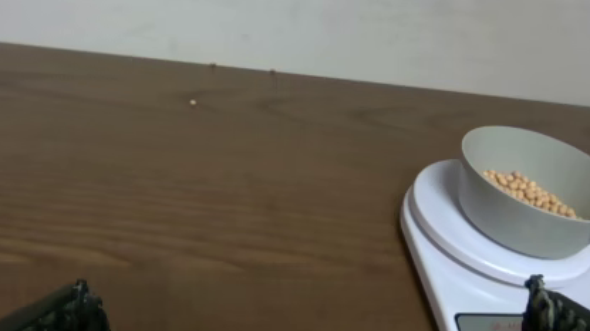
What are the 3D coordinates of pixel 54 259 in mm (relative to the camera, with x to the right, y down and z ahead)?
(-154, 60, 306)

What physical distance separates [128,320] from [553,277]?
10.78 inches

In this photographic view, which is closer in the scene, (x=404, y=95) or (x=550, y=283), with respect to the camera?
(x=550, y=283)

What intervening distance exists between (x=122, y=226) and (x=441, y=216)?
22.9cm

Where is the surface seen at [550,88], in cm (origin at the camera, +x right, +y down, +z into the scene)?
(38.4, -11.5, 66.7)

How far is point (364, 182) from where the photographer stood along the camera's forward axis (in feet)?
1.40

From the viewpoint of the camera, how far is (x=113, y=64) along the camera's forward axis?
55.2 cm

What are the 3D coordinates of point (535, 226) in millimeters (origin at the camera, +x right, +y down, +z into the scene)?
(155, 39, 290)

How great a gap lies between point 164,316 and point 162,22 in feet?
1.30

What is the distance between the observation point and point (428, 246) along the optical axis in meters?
0.33

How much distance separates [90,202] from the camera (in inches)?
13.89

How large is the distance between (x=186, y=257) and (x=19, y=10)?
41.4 cm

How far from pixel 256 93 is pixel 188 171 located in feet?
0.58

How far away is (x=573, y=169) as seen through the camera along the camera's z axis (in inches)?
13.90

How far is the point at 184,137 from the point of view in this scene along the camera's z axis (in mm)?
445

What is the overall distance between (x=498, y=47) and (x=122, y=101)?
490mm

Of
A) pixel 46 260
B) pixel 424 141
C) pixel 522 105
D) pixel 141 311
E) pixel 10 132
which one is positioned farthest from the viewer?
pixel 522 105

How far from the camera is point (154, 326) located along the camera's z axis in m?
0.28

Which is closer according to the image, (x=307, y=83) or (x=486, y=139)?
(x=486, y=139)

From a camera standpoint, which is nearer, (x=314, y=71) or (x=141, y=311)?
(x=141, y=311)

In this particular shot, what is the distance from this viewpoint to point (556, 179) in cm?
36.4

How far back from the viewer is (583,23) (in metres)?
0.61

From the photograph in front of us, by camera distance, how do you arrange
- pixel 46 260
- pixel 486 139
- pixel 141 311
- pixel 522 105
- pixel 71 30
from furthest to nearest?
pixel 522 105, pixel 71 30, pixel 486 139, pixel 46 260, pixel 141 311
